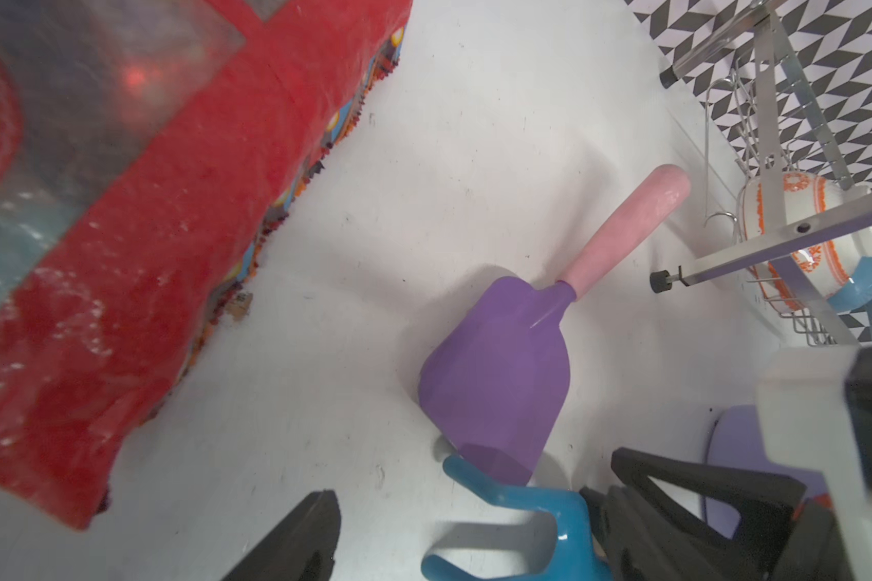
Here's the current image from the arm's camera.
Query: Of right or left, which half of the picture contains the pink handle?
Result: right
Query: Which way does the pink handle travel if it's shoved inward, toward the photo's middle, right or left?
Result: left
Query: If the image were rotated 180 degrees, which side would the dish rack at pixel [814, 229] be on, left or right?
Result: left
